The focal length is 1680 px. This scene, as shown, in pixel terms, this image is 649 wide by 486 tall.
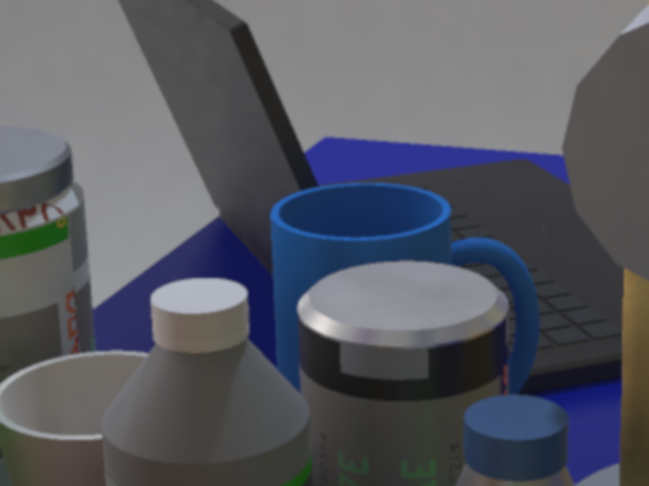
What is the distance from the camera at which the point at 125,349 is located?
83.3 centimetres

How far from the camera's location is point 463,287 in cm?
59.5

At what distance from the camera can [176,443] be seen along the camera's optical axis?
0.511 meters

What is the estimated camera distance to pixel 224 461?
50.9cm

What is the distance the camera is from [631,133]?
496 millimetres

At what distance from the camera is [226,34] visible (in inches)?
26.67

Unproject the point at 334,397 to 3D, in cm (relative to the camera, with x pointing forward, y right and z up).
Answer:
(57.4, 0.3, -5.2)

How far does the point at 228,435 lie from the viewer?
0.512 m

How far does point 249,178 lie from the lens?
0.820 m

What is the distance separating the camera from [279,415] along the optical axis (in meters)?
0.523
